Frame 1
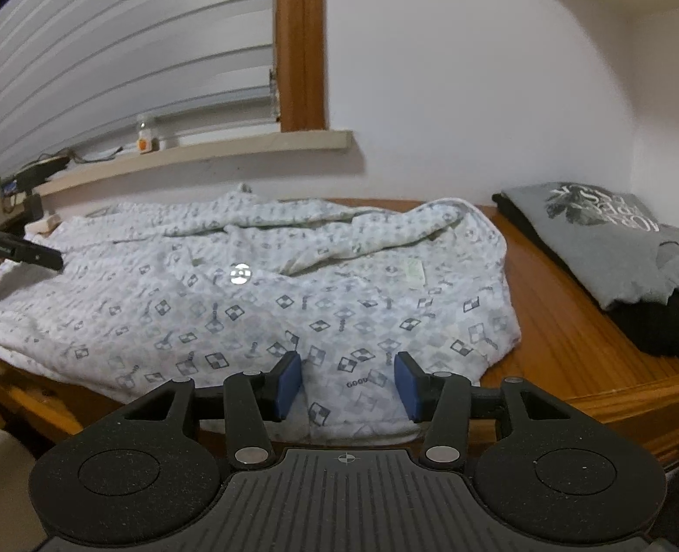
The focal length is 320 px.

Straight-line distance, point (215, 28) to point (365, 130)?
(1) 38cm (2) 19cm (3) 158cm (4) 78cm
1
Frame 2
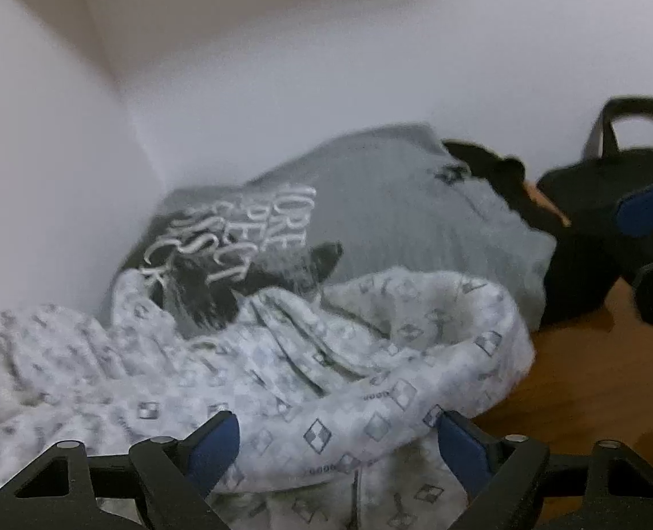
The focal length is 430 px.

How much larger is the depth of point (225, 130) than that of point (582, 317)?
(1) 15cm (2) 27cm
2
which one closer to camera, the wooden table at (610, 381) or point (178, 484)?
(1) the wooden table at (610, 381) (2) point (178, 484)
2
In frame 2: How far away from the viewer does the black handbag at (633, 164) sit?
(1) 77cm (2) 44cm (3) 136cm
2
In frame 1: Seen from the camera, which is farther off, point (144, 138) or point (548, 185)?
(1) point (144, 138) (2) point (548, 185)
1
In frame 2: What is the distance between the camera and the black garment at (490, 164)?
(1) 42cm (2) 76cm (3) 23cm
1
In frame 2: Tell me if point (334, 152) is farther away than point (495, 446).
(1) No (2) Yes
2
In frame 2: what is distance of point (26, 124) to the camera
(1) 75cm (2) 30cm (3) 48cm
2
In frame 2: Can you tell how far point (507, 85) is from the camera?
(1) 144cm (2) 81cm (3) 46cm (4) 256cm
3
